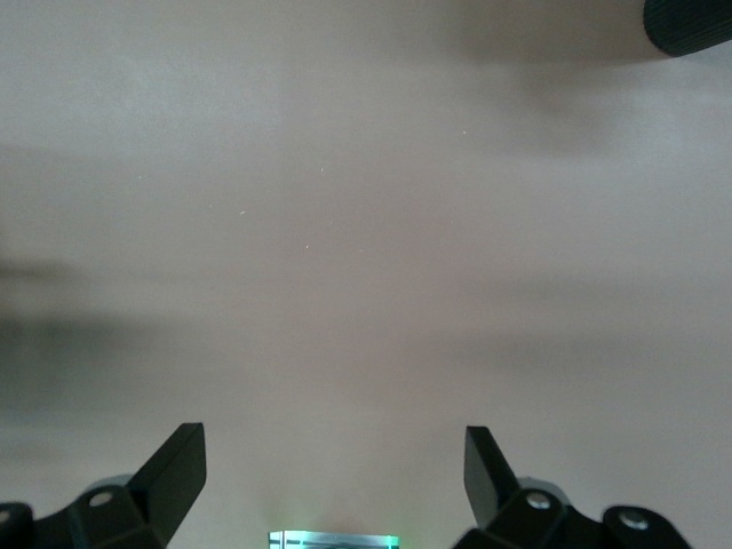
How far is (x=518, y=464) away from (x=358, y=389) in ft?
0.817

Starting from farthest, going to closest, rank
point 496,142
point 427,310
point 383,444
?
1. point 383,444
2. point 427,310
3. point 496,142

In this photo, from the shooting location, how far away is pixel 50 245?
0.555 metres

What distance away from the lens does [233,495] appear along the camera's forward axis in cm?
63.8

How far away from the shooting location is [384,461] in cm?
61.7

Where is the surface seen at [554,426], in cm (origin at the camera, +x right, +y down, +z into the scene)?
(25.1, 20.3, 59.7)

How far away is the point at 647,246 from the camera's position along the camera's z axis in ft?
1.761

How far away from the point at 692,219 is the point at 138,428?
0.771 meters

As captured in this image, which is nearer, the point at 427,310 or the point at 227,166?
the point at 227,166

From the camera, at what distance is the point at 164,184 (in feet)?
1.750

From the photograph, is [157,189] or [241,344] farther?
[241,344]

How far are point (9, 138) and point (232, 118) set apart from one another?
272 millimetres

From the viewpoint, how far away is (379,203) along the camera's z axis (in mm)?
533

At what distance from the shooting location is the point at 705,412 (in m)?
0.587

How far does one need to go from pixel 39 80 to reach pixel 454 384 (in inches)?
24.55

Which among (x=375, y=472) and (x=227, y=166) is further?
(x=375, y=472)

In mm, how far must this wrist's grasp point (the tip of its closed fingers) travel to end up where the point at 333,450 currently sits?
489

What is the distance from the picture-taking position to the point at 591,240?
537mm

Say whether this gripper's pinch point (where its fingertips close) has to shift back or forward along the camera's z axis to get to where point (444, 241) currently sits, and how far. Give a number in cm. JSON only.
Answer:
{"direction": "forward", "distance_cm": 37.8}

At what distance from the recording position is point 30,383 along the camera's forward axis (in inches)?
23.68

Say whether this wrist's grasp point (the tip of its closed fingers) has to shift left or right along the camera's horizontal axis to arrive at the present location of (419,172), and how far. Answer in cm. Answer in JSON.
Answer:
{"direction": "right", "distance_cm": 7.0}

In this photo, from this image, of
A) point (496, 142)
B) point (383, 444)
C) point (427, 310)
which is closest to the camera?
point (496, 142)

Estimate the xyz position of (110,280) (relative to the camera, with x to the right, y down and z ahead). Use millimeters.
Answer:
(-332, 6, 564)

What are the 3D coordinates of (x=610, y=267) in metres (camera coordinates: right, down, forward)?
(0.298, -0.011, 0.544)

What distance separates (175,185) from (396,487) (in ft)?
1.648

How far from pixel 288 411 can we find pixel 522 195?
412mm

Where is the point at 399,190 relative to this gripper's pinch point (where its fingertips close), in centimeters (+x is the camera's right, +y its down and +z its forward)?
(4.8, -16.2, 36.5)
